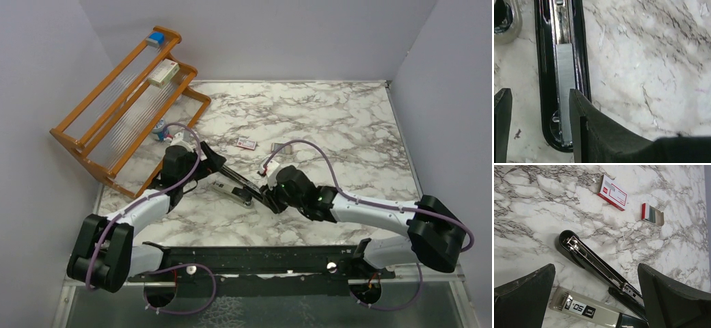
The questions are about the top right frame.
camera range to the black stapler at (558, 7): 7 in
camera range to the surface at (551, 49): 7 in
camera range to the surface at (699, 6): 9 in
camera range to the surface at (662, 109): 9 in
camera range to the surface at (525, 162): 8 in
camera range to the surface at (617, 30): 8 in
